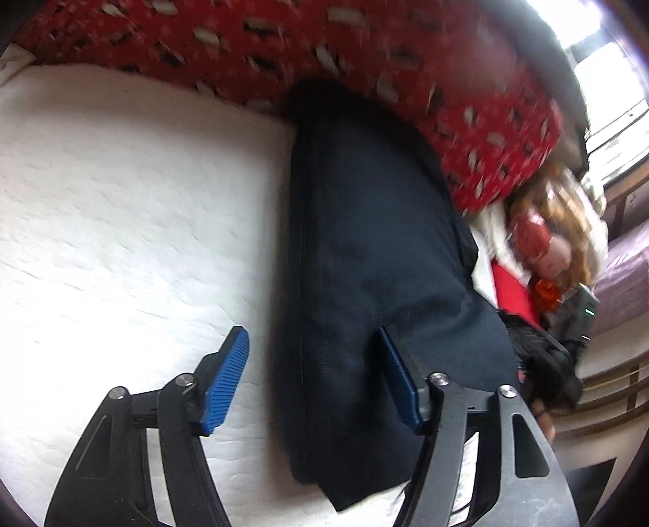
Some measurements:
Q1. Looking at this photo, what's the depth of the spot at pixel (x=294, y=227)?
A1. Roughly 16.1 cm.

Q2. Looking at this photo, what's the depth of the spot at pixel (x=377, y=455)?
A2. Roughly 9.4 cm.

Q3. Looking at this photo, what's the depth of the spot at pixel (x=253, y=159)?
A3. Roughly 19.4 cm.

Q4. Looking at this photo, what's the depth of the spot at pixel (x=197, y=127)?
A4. Roughly 17.6 cm.

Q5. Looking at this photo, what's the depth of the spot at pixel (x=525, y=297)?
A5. Roughly 54.0 cm.

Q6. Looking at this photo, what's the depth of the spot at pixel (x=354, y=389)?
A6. Roughly 10.9 cm.

